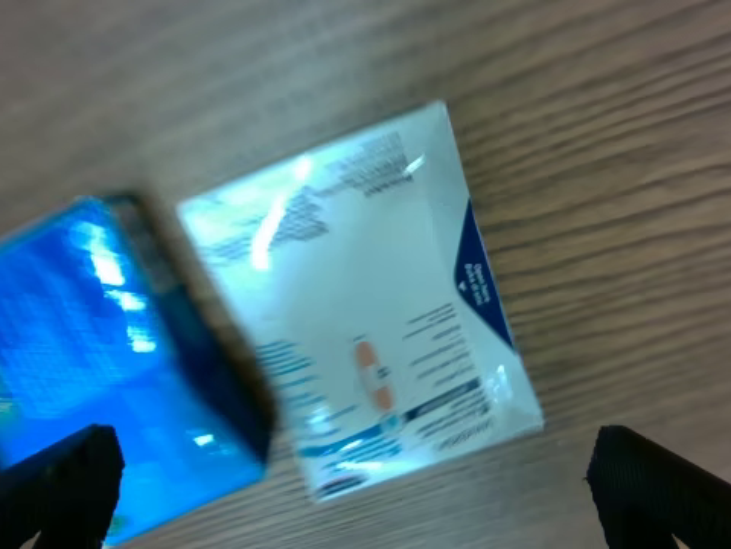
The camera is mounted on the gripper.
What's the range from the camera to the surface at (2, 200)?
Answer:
17.4 cm
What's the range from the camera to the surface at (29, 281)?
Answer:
15.1 cm
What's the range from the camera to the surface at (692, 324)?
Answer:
19.8 cm
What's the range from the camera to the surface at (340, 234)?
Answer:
14.3 cm
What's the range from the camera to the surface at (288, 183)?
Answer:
13.9 cm
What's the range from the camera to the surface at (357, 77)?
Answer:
17.0 cm
